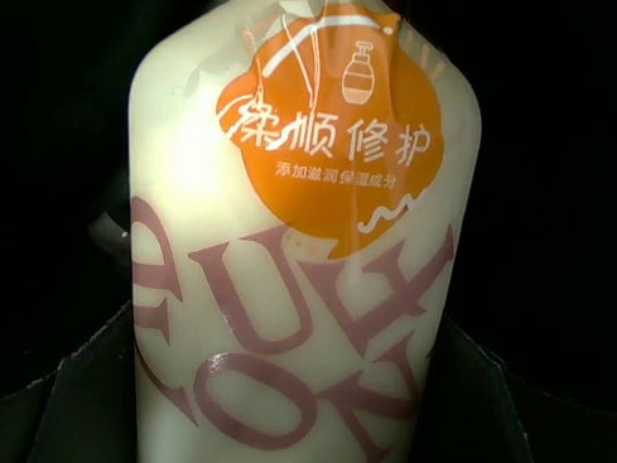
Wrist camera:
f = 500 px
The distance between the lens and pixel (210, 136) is 3 in.
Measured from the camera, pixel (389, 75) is 3 in away.
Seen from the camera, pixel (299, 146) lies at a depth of 3 in.
